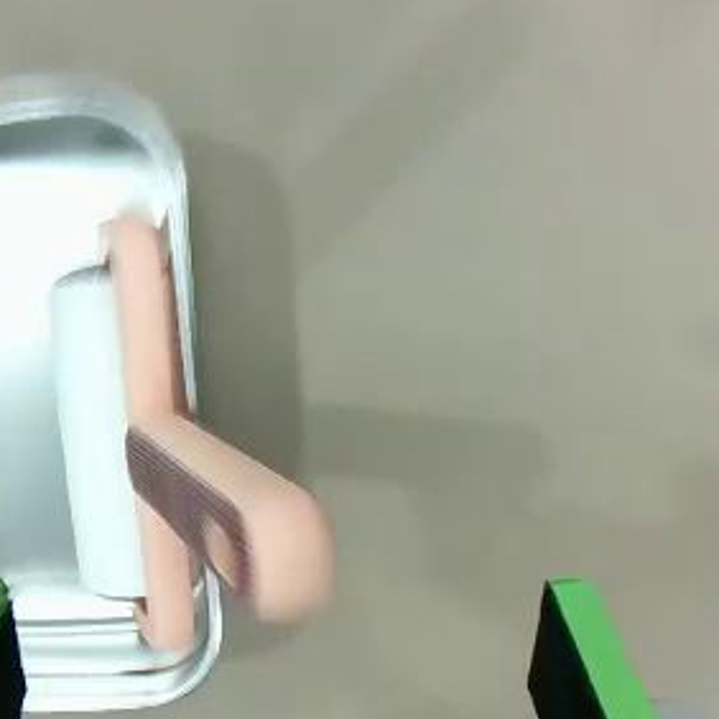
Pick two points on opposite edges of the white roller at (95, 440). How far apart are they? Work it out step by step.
Physical size ≈ 10.2 cm
Edge pixels: (78, 272), (111, 594)
Apparent size = √((111 − 78)² + (594 − 272)²) = 324 px
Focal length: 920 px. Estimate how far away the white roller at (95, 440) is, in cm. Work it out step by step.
Distance = focal length × physical size ÷ apparent size = 920 × 10.2 ÷ 324 = 29.0 cm
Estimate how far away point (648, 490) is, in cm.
31.8
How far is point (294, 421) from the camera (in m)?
0.32
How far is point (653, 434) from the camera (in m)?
0.32
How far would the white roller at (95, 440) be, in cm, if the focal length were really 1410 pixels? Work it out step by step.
Distance = focal length × physical size ÷ apparent size = 1410 × 10.2 ÷ 324 = 44.4 cm
